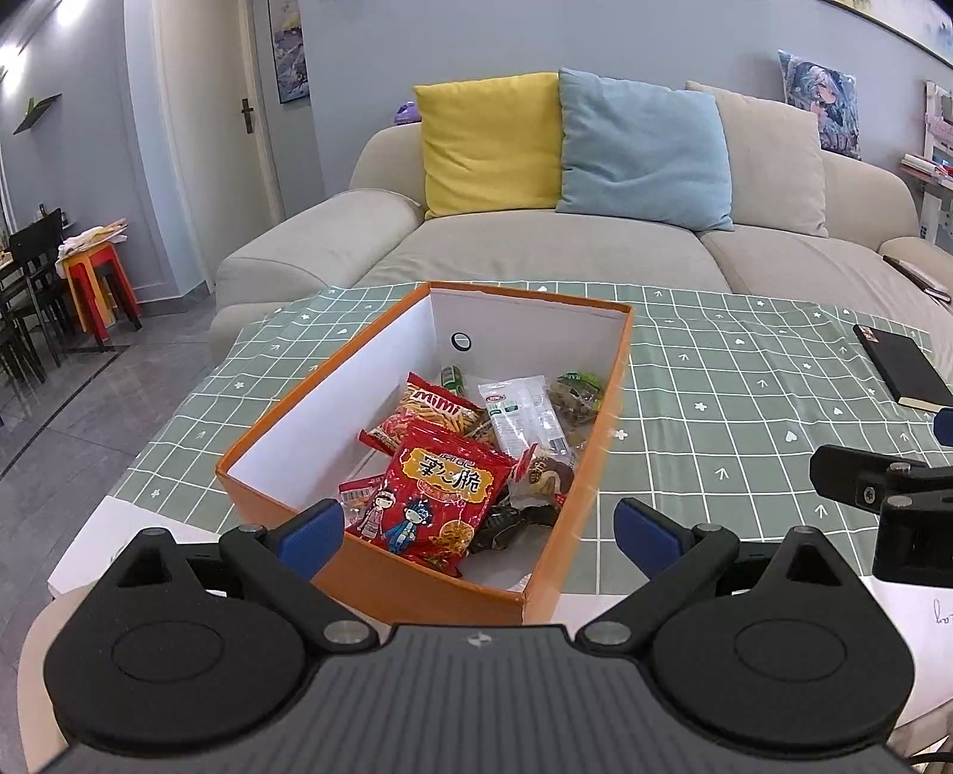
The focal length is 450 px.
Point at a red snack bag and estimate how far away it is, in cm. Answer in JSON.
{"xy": [445, 479], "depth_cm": 31.0}
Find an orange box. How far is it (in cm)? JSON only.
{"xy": [292, 461], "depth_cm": 31.5}
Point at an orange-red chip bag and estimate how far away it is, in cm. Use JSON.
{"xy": [424, 401], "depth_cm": 40.0}
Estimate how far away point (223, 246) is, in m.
2.188
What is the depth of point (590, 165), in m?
0.961
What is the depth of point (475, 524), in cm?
28.9
